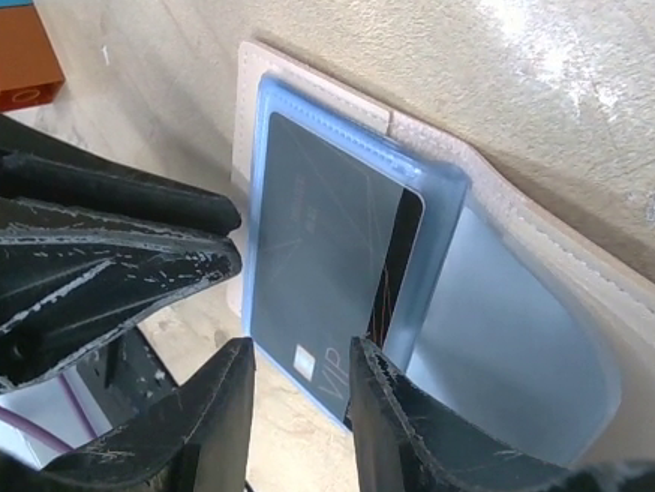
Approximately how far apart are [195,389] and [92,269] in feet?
0.255

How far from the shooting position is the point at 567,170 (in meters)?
0.120

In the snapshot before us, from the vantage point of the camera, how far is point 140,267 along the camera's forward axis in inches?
6.62

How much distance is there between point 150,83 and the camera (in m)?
0.226

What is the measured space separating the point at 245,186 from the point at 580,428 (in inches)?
4.95

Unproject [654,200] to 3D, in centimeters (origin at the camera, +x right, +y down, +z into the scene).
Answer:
(5.9, -0.8, 10.9)

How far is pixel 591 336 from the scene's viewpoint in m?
0.127

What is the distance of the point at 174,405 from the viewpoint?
0.094 m

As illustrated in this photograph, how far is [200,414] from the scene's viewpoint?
9.0cm

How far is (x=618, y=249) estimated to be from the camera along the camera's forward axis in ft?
0.383

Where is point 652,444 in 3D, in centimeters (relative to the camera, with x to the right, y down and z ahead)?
(6.9, 4.2, 12.4)

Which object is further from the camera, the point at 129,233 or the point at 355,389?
the point at 129,233

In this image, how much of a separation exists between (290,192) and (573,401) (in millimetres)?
89

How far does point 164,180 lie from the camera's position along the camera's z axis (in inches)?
6.96

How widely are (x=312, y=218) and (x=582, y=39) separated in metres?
0.079

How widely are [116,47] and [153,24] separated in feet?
0.110

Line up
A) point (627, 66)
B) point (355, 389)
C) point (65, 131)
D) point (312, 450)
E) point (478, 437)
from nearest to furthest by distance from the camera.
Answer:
point (478, 437), point (627, 66), point (355, 389), point (312, 450), point (65, 131)

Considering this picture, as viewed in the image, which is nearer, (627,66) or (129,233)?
(627,66)

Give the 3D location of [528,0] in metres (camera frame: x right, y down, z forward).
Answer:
(0.038, -0.046, 0.114)

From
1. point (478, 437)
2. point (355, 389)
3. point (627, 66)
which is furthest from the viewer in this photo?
point (355, 389)

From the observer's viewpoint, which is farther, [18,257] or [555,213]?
[18,257]

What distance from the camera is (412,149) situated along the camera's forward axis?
0.466ft

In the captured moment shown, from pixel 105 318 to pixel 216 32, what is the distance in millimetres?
96
